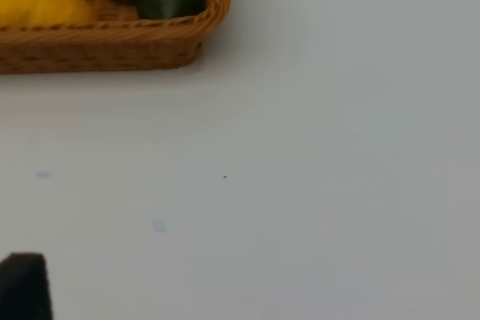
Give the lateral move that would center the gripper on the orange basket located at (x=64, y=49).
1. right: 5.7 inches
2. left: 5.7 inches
2
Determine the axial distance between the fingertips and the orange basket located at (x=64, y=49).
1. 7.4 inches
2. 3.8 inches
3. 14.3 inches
3
